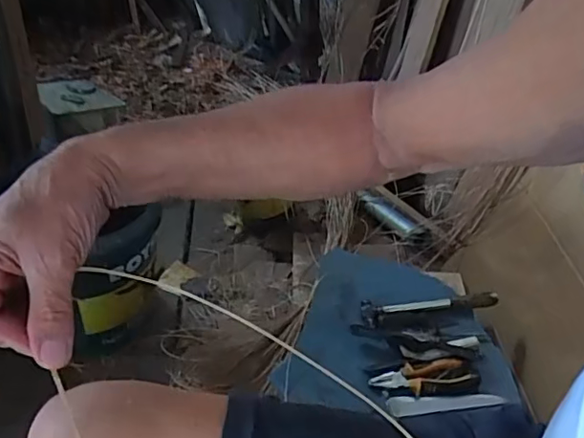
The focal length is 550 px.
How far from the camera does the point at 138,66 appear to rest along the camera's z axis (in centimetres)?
241.9

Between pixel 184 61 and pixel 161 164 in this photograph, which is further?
pixel 184 61

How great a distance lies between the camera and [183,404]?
431 millimetres

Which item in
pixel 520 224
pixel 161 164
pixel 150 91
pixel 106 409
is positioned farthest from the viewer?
pixel 150 91

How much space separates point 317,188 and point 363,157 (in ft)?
0.14

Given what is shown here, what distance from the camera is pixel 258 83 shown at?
6.616 feet

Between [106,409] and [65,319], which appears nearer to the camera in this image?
[65,319]

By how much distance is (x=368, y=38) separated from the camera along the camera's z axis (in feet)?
5.85

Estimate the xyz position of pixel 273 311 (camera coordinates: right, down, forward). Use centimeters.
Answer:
(-3.8, 19.3, 115.7)

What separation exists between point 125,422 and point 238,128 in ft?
0.75

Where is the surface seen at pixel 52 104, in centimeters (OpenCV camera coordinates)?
(-66.2, -31.6, 151.1)

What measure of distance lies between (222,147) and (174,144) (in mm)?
33

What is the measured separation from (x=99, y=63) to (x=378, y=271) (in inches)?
74.24

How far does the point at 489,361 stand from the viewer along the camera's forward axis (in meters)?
0.84

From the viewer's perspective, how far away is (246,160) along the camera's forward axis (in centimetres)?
38.6

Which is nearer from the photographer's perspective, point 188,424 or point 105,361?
point 188,424

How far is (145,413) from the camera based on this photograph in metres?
0.41

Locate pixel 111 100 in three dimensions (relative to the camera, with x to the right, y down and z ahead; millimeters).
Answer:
(-533, -349, 1615)

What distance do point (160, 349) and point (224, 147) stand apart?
79.9 centimetres

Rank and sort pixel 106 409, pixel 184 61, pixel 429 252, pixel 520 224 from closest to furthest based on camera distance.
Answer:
pixel 106 409, pixel 520 224, pixel 429 252, pixel 184 61

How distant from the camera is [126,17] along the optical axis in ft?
8.51

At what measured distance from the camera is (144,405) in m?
0.42

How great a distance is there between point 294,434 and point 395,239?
938 mm
